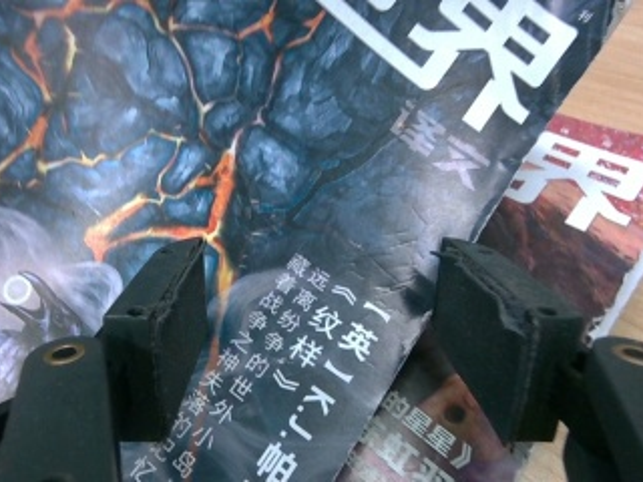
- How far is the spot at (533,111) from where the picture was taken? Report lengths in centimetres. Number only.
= 11.2
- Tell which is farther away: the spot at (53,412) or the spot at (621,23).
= spot at (621,23)
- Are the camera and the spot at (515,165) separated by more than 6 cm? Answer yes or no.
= yes
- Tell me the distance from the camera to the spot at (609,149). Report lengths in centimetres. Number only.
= 16.1
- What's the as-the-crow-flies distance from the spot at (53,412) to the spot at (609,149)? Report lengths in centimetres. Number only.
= 18.2
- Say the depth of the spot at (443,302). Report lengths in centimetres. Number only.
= 9.3
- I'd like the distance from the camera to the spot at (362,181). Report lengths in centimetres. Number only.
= 10.5
